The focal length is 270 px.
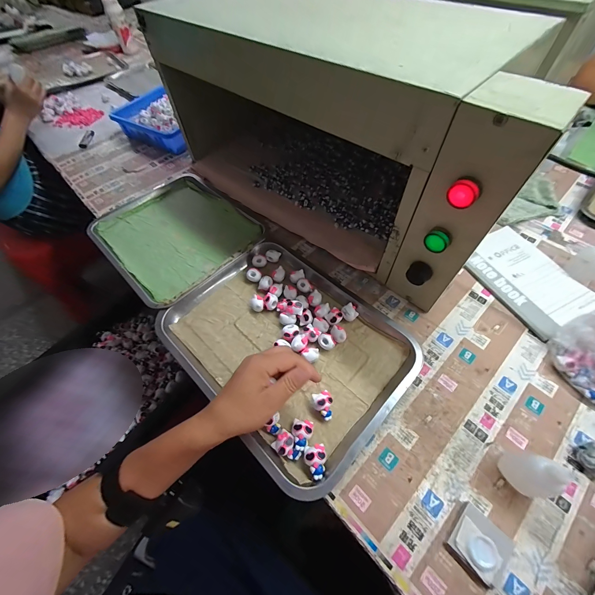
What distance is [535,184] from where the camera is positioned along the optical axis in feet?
1.788

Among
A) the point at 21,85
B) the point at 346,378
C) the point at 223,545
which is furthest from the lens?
the point at 21,85

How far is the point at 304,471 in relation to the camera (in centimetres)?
32.2

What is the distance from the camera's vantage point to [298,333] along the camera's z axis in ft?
1.319

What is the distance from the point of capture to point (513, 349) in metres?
0.401

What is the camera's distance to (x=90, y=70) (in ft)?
3.727

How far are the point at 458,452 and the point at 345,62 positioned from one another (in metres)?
0.463

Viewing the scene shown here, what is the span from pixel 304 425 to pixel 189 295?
0.271 meters

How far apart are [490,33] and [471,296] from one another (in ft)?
1.118

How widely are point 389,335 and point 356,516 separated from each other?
22.8 cm

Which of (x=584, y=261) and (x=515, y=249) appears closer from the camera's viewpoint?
(x=584, y=261)

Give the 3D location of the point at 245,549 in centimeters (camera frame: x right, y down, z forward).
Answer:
(-8.3, 40.0, 43.0)

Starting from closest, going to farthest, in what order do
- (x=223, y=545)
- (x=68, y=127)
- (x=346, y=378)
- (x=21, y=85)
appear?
(x=346, y=378) → (x=223, y=545) → (x=21, y=85) → (x=68, y=127)

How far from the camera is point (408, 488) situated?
0.316 meters

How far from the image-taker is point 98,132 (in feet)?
2.707

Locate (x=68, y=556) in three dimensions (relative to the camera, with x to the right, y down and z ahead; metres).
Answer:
(-0.216, 0.245, 0.256)

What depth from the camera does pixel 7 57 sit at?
1324 mm

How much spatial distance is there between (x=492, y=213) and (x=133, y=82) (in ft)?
4.858

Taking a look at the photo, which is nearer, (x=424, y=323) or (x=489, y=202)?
(x=489, y=202)

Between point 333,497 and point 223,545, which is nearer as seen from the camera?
point 333,497

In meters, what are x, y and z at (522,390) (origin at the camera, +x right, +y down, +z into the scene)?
(0.307, 0.127, 0.370)

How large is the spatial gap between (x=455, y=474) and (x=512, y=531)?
0.069m

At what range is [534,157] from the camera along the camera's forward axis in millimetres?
222
